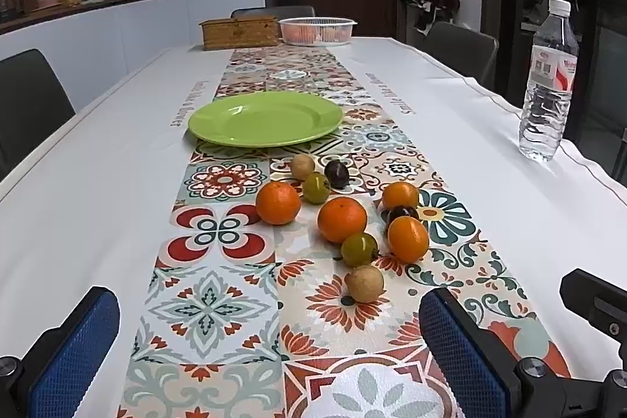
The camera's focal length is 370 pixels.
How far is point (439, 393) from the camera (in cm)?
17.4
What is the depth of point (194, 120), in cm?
51.7
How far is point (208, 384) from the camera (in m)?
0.195
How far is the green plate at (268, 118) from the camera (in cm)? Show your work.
True size ≈ 21.9 cm
Opposite edges: (188, 123), (342, 115)
Size in pixels = √((342 - 188)² + (123 - 115)²) = 154 px
Depth = focal length · true size / size in pixels = 370 · 21.9 / 154 = 52.6 cm
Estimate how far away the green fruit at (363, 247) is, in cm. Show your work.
True size ≈ 2.9 cm
Opposite edges: (341, 255), (377, 243)
Size in pixels = √((377 - 341)² + (255 - 243)²) = 38 px
Depth = focal length · true size / size in pixels = 370 · 2.9 / 38 = 28.2 cm
